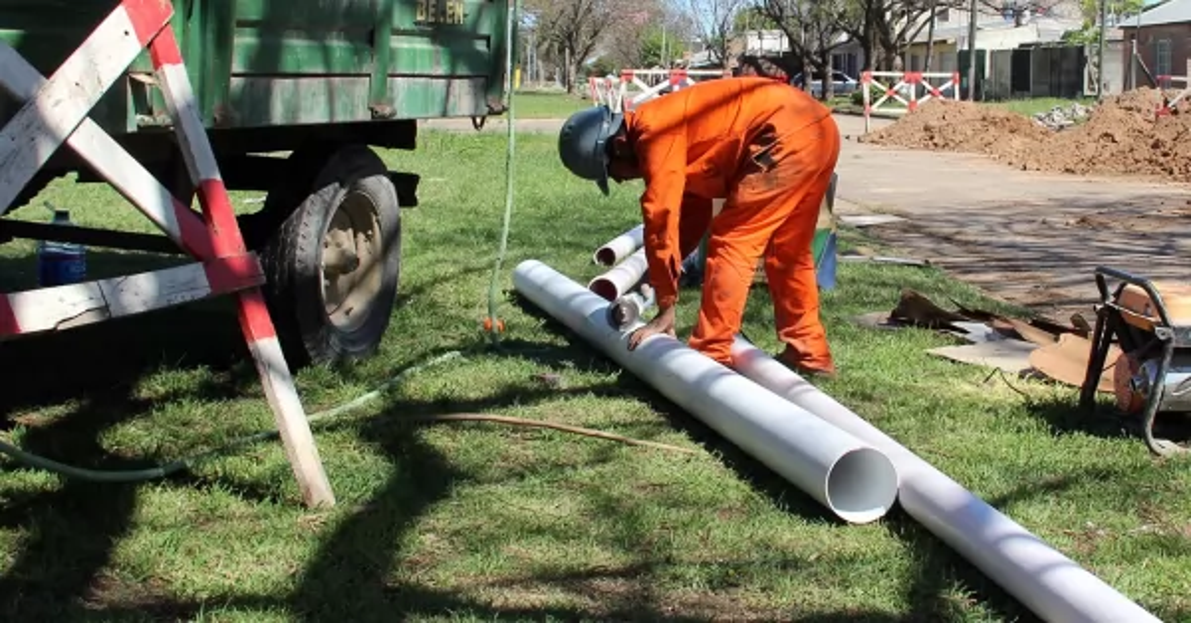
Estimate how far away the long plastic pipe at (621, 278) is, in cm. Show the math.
Opposite edges: (589, 289), (645, 254)
Real size ≈ 36.3 cm
Size in pixels = √((645 − 589)² + (289 − 254)²) = 66 px
Focal length ≈ 1480 px
Depth = focal length × real size / size in pixels = 1480 × 36.3 / 66 = 814.0 cm
